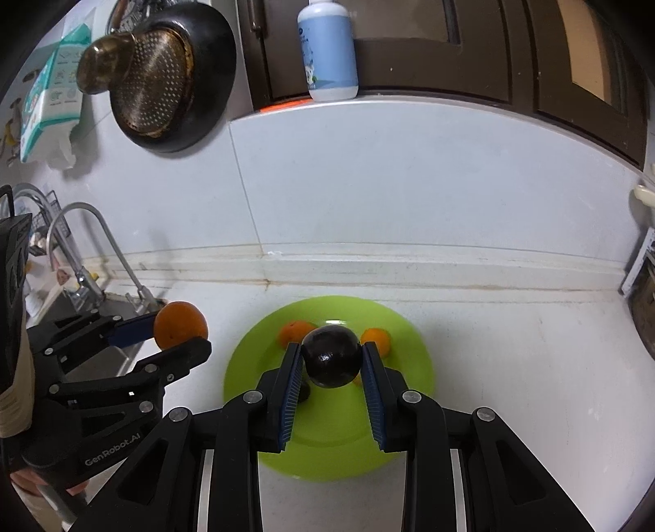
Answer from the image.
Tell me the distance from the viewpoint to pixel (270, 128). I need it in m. Looks like 0.241 m.
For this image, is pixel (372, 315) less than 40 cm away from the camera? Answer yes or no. yes
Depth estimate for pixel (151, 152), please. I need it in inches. About 10.5 in from the camera.
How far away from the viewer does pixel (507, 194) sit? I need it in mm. Pixel (507, 194) sits about 242 mm away.
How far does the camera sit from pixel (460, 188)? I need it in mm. Roughly 252 mm from the viewpoint.
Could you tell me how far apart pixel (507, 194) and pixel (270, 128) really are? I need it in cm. Straight line: 29.3 cm.
